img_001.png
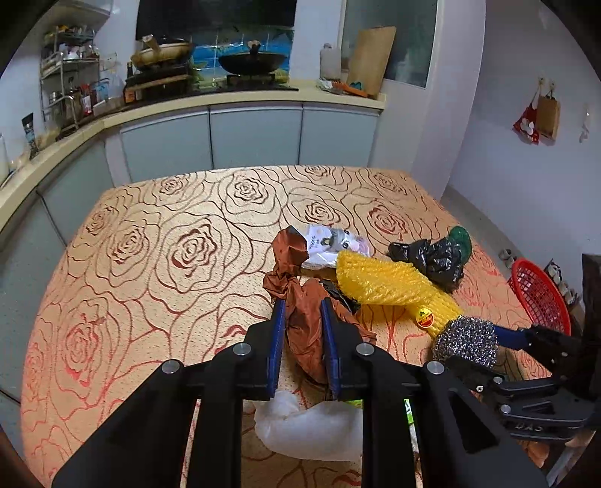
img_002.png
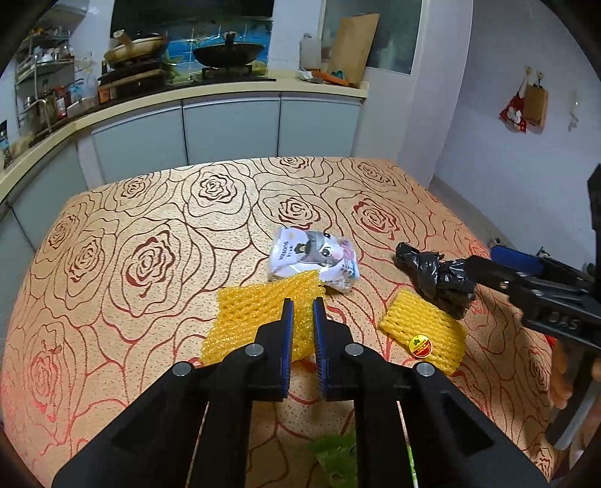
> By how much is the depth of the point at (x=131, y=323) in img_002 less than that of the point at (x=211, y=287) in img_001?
6.6 centimeters
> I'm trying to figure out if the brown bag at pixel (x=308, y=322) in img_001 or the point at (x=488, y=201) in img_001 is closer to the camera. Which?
the brown bag at pixel (x=308, y=322) in img_001
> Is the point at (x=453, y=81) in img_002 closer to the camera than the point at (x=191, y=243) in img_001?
nope
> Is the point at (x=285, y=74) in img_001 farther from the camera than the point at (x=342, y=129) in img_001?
yep
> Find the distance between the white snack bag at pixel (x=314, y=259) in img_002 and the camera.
17.1 centimeters
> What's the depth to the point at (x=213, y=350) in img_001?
16.5 centimeters
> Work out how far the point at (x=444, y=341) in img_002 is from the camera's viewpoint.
14.4 centimeters
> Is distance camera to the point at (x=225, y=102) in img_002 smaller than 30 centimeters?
nope
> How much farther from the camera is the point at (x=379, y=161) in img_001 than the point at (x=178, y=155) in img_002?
29.4 centimeters
